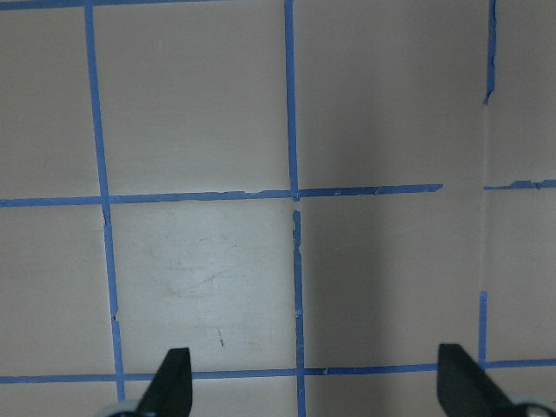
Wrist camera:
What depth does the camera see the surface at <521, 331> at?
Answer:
52.9 cm
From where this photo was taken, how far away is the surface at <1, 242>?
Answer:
51.7 cm
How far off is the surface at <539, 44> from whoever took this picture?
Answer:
48.5 cm
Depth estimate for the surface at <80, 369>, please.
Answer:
53.8 cm
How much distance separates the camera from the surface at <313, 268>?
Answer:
52.0 cm
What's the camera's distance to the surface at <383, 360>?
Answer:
53.5 cm
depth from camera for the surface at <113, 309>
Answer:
52.7 cm
